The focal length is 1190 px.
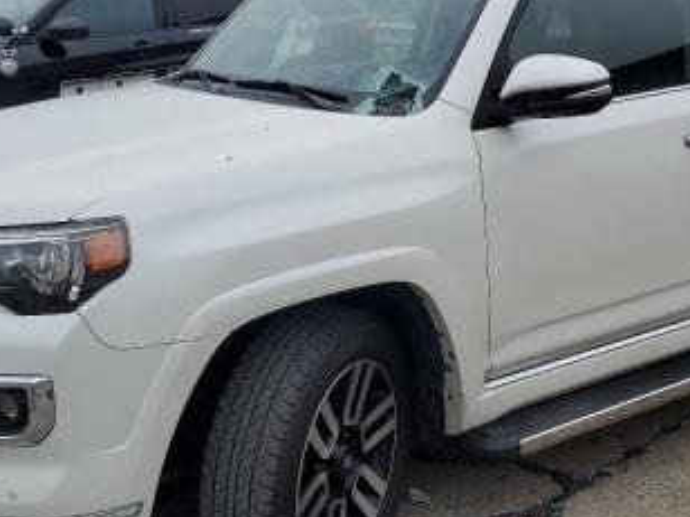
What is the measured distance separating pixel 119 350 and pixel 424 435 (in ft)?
3.68

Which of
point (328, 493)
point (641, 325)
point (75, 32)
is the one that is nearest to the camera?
point (328, 493)

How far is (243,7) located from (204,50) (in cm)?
27

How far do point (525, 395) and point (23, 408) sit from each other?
4.82 feet

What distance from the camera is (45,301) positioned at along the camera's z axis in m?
2.71

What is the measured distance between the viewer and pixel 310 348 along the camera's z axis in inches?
118

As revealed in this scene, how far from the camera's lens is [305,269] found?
2949mm

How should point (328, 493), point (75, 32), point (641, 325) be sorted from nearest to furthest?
point (328, 493), point (641, 325), point (75, 32)

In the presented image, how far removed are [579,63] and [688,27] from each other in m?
0.89

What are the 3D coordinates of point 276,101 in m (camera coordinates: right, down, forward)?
(-0.20, -0.47, 3.58)

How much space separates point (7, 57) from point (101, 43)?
2.22 ft

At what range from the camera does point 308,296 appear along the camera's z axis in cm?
296

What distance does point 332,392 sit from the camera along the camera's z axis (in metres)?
3.13

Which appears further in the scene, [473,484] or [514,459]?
[473,484]

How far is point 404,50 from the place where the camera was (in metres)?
3.57

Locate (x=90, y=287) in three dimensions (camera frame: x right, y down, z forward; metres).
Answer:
(-0.56, 0.06, 2.70)

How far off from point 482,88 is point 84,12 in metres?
5.40

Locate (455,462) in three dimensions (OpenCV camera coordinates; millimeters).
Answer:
(352, 644, 3764)

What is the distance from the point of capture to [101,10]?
325 inches

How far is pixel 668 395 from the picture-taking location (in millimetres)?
3796

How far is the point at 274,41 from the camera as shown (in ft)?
13.3

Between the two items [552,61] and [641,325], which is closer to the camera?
[552,61]
